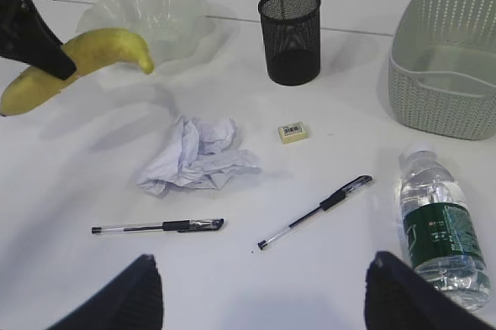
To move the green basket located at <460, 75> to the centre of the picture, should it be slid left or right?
left
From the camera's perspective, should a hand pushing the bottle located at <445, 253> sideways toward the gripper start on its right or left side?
right
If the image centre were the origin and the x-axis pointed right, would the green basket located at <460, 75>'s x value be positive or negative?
positive
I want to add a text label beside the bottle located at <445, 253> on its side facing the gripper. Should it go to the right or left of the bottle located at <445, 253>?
left
